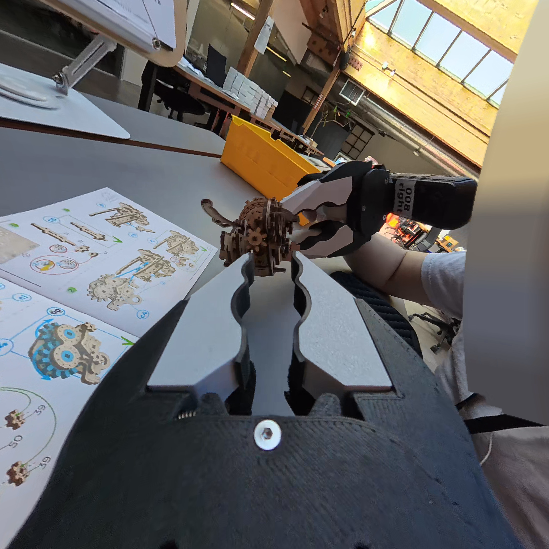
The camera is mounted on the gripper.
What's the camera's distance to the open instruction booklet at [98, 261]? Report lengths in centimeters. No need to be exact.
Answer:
Roughly 19 cm.
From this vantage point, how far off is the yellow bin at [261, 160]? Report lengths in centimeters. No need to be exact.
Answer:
That's 52 cm.
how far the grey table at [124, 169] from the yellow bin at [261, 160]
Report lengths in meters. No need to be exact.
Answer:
About 0.30 m.
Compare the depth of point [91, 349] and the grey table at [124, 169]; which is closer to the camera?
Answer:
Pretty sure it's point [91, 349].
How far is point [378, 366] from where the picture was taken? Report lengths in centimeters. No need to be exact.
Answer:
I'd estimate 7 cm.
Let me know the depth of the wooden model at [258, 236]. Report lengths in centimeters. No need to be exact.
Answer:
16 cm or so.
